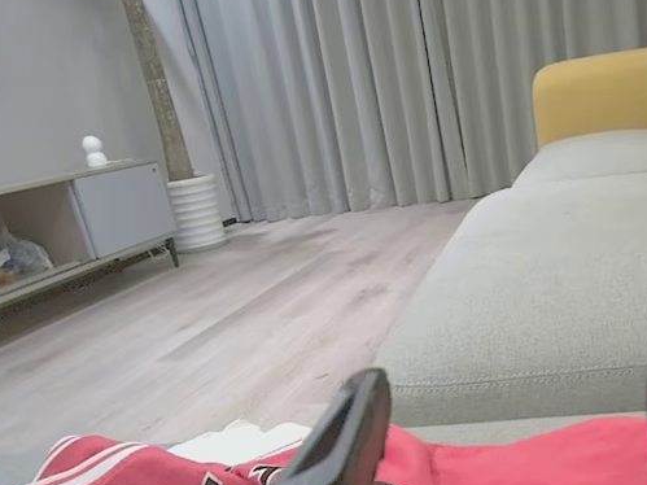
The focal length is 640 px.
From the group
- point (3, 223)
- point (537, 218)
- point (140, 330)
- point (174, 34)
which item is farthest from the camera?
point (174, 34)

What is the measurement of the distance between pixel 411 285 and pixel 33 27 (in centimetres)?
204.4

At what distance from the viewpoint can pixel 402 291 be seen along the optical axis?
213.0 cm

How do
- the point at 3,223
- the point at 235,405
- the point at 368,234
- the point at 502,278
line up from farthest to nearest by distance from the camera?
the point at 368,234 → the point at 3,223 → the point at 235,405 → the point at 502,278

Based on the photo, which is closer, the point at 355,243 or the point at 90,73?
the point at 355,243

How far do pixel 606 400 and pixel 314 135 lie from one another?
3.596m

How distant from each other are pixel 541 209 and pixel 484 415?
662 mm

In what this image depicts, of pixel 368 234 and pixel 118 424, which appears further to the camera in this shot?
pixel 368 234

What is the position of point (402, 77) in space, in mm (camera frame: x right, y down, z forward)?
(450, -921, 3747)

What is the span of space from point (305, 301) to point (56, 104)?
1.628m

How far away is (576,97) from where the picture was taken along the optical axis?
267.0 cm

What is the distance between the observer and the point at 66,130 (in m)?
3.256

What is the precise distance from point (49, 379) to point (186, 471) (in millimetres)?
1793

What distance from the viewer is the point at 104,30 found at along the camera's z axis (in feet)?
11.724

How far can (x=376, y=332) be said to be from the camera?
1790 mm

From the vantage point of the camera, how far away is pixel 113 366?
1987 millimetres

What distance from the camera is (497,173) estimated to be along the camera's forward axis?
3649mm

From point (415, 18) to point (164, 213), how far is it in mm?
1670

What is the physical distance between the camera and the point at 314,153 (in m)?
4.059

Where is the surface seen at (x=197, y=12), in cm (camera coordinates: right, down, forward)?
(-65.5, -127.2, 412.1)

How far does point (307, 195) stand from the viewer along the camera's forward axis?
4.132 m

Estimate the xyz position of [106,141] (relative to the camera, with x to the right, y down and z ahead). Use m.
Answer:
(-0.963, -0.447, 3.458)

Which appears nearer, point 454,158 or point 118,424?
point 118,424
